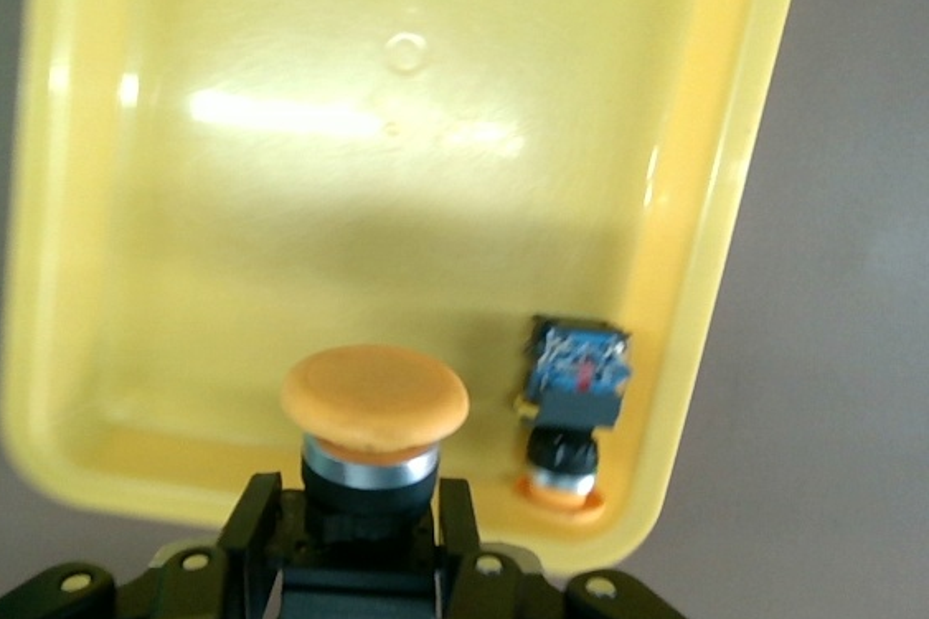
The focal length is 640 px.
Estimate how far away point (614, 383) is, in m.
0.251
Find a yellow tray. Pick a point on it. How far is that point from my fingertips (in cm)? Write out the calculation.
Where the fingertips would meet: pixel (363, 516), depth ≈ 16.4 cm
Yellow tray: pixel (413, 116), depth ≈ 25.7 cm
Forward = object depth − fingertip depth = 25.7 − 16.4 = 9.3 cm
Right of the fingertips ≈ 1.4 cm
Down from the fingertips ≈ -12.7 cm
Total distance = √(forward² + right² + down²) = √(9.3² + 1.4² + (-12.7)²) = 15.8 cm
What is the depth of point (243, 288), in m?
0.267
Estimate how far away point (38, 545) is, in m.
0.285
